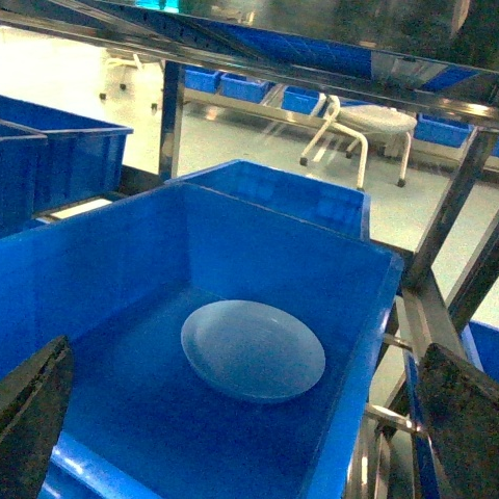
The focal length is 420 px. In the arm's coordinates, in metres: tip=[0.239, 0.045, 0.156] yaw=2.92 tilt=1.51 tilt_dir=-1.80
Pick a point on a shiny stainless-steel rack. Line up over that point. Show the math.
Shiny stainless-steel rack: at (415, 41)
Where the gripper would land: below the picture
Error right in the picture ~ 0.055 m
Error up in the picture ~ 0.091 m
Picture right, in the arm's axes = (cos(yaw), sin(yaw)) = (cos(2.92), sin(2.92)) = (-0.976, 0.220)
Picture up, in the arm's axes = (-sin(yaw), cos(yaw)) = (-0.220, -0.976)
Move = error right * picture right + error up * picture up = 0.055 * (-0.976, 0.220) + 0.091 * (-0.220, -0.976) = (-0.074, -0.077) m
New position = tip + move = (0.239, 0.045) + (-0.074, -0.077) = (0.165, -0.032) m
Length of the move = sqrt((-0.074)**2 + (-0.077)**2) = 0.107 m
Already lined up (within 0.02 m)? 0.107 >= 0.02, so no
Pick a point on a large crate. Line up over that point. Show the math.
Large crate: at (112, 278)
Where the gripper would land: below the picture
Error right in the picture ~ -0.108 m
Error up in the picture ~ 0.353 m
Picture right, in the arm's axes = (cos(yaw), sin(yaw)) = (cos(2.92), sin(2.92)) = (-0.976, 0.220)
Picture up, in the arm's axes = (-sin(yaw), cos(yaw)) = (-0.220, -0.976)
Move = error right * picture right + error up * picture up = -0.108 * (-0.976, 0.220) + 0.353 * (-0.220, -0.976) = (0.028, -0.368) m
New position = tip + move = (0.239, 0.045) + (0.028, -0.368) = (0.267, -0.323) m
Length of the move = sqrt(0.028**2 + (-0.368)**2) = 0.369 m
Already lined up (within 0.02 m)? 0.369 >= 0.02, so no
